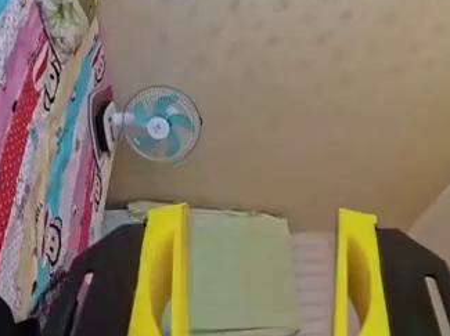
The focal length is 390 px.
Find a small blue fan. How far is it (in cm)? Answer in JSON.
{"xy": [159, 126], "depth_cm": 188.9}
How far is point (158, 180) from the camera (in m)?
2.819
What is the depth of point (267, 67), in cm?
206.2
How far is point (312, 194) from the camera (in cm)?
321.5
